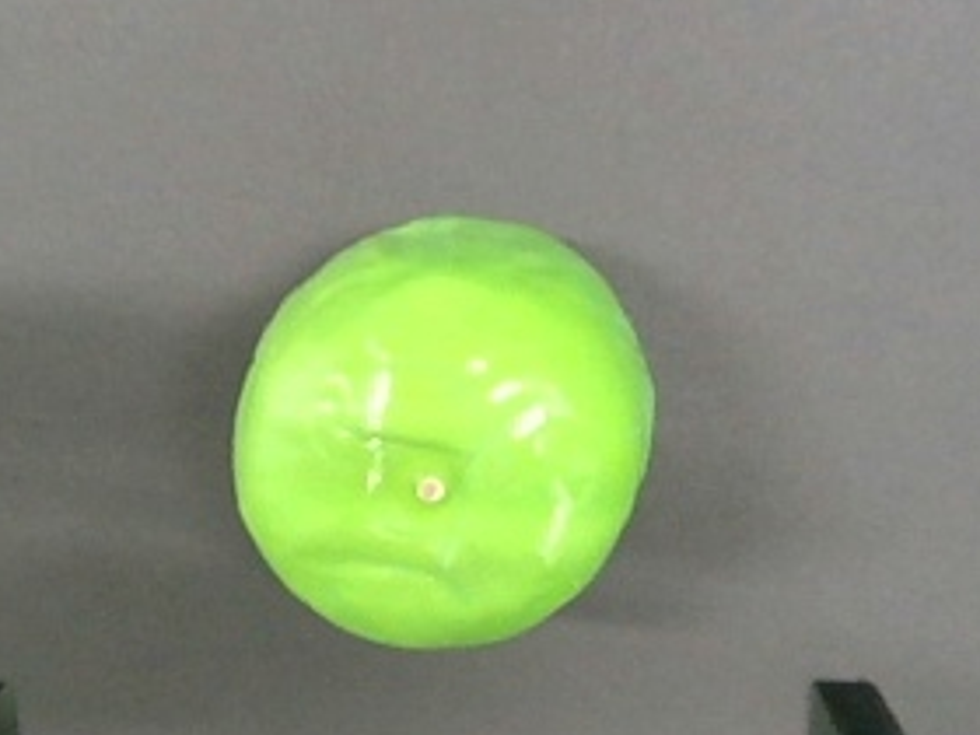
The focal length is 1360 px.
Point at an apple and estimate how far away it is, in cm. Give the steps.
Position in the image: (446, 435)
Edges: (248, 367), (636, 496)
Apparent span = √((636 - 248)² + (496 - 367)²) = 409 px
Real span ≈ 7.0 cm
Distance from the camera = focal length × real span / apparent span = 1360 × 7.0 / 409 = 23.3 cm
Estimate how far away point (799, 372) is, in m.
0.286
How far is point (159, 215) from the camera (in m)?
0.285
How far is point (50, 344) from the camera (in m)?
0.290
